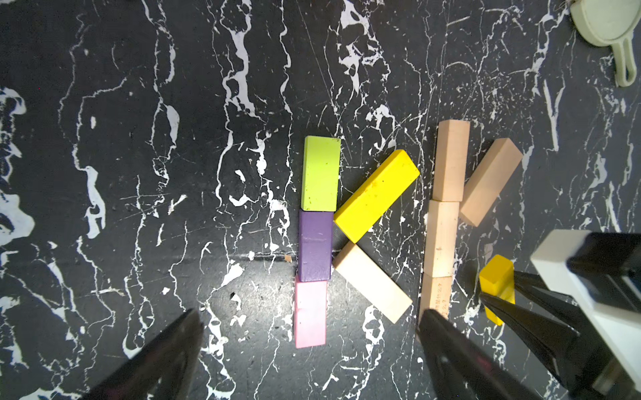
Report the distance the yellow block at (395, 175) lies ahead of the fingertips along the gripper's heading.
Something like 133mm.
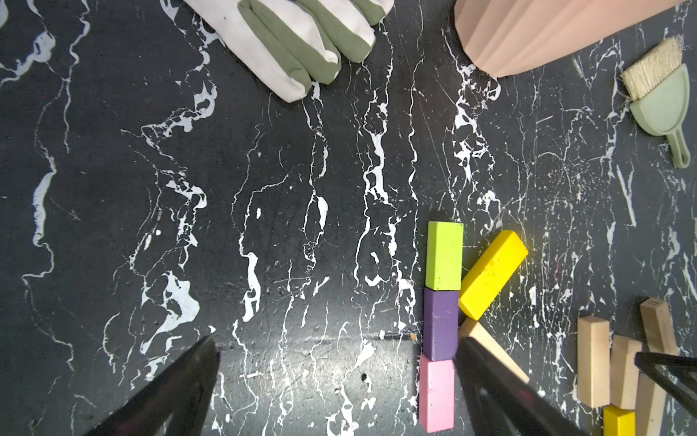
Report the distance the numbered tan block at (594, 327) lies ahead of the fingertips along the gripper's heading.
Something like 130mm.
